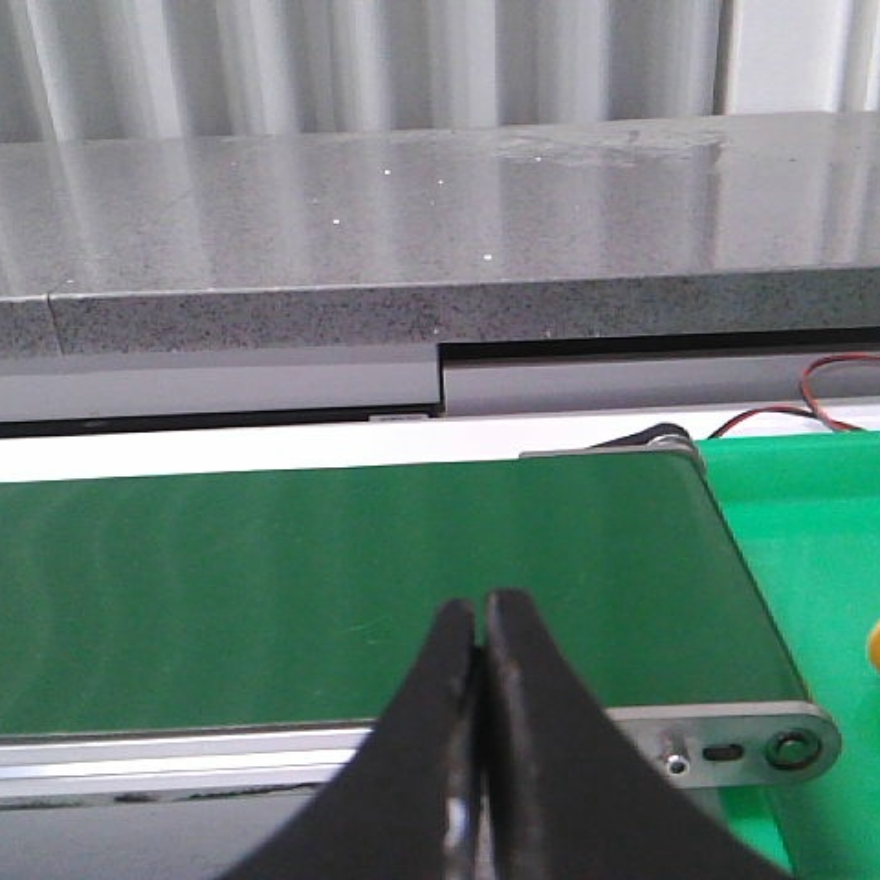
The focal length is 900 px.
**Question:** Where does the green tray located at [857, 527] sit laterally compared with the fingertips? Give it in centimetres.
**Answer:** right: 18.3cm

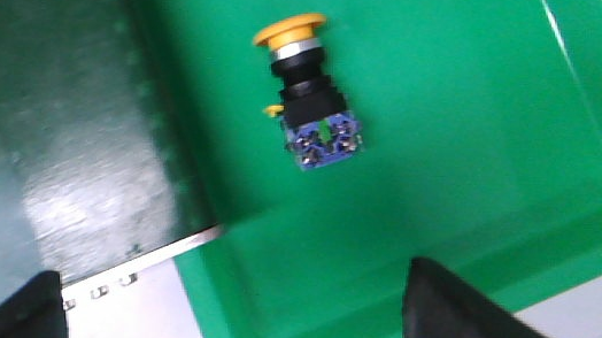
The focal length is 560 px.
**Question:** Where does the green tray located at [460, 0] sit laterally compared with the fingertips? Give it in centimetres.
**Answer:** right: 12.3cm

